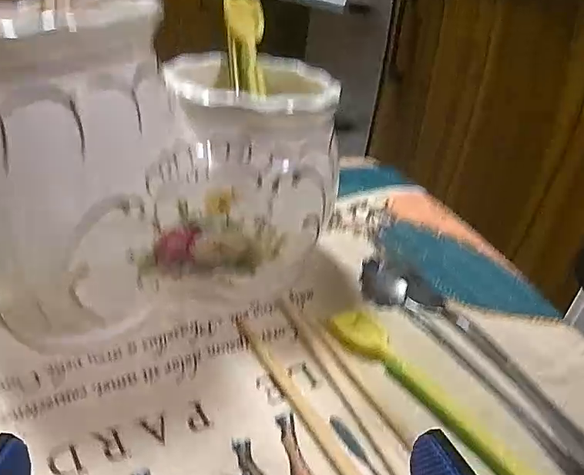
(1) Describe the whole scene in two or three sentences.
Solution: Two pale ceramic jars with scalloped rims stand on a cloth printed with upside-down lettering and patches of teal and orange. Beside them lie two thin wooden sticks, a yellow and green spoon-like utensil, and metal utensils. Brown wooden panels can be seen in the background.
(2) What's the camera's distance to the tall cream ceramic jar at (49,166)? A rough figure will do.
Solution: 128 mm.
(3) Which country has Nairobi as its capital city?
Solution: Kenya
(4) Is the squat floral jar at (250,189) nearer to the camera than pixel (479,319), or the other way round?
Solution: The squat floral jar at (250,189).
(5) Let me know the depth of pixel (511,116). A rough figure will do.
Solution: 530 mm.
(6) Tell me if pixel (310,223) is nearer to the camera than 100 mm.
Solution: Nope.
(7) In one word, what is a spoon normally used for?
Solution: Eating
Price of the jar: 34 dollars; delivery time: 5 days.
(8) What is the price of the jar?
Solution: 34 dollars
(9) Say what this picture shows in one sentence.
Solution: It shows pale ceramic jars on a printed cloth, with sticks and spoon-like utensils lying next to them.
